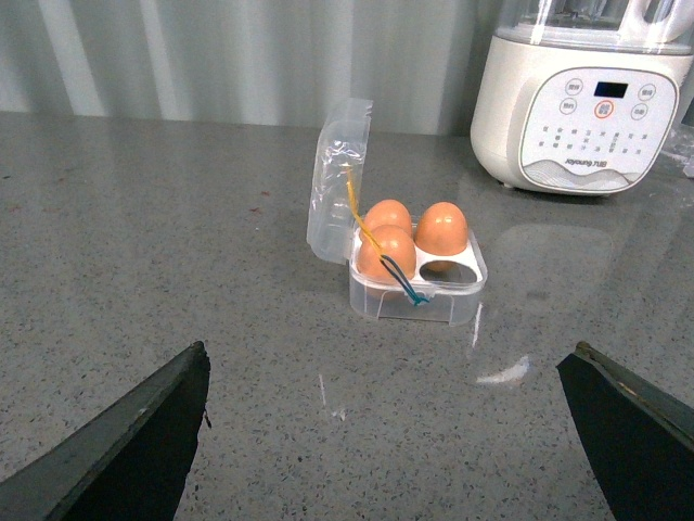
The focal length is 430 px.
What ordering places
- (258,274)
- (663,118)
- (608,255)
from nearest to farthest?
(258,274)
(608,255)
(663,118)

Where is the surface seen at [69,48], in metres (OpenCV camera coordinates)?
(-0.441, -0.348, 0.683)

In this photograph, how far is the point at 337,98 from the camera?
28.32 inches

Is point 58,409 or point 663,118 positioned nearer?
point 58,409

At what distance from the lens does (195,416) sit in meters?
0.09

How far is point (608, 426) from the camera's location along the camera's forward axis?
0.09m

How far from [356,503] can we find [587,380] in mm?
147

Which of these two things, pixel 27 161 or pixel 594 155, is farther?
pixel 27 161

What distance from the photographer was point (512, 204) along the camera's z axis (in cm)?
50.2

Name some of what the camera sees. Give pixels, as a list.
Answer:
- clear lid [339, 180]

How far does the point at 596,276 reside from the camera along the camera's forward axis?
0.38 metres

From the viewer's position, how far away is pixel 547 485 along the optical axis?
212mm

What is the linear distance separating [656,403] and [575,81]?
450 millimetres

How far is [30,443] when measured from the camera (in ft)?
0.72

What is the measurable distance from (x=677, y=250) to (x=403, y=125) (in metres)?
0.45

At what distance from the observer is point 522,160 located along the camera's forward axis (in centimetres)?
48.3

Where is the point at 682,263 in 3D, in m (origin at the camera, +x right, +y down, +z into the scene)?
(0.322, -0.004, 0.411)

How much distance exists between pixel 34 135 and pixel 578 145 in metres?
0.74
